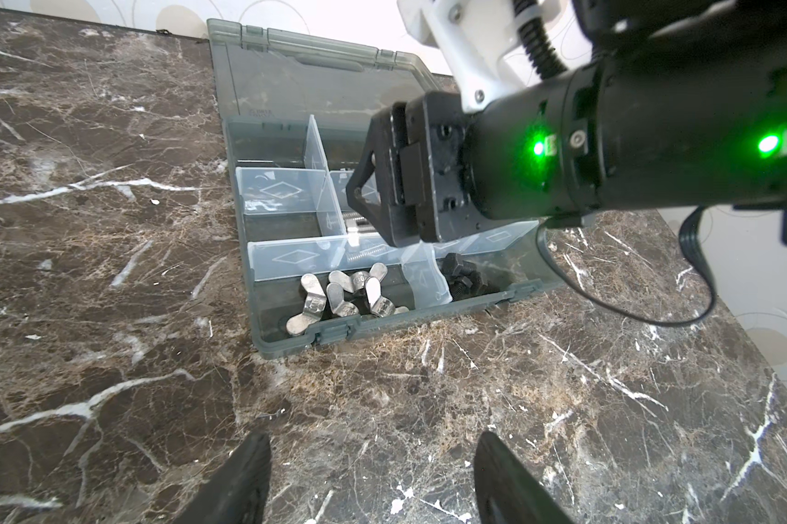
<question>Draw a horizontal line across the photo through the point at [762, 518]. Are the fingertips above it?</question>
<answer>Yes.</answer>
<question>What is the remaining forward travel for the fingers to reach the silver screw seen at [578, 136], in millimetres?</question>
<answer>62 millimetres or so.</answer>
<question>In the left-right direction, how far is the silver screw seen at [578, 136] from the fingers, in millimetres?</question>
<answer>Probably 77 millimetres right.</answer>
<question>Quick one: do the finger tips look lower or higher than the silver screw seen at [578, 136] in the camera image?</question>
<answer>The finger tips are lower in the camera image.</answer>
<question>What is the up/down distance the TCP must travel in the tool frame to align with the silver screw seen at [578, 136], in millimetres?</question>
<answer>Move 79 millimetres up.</answer>
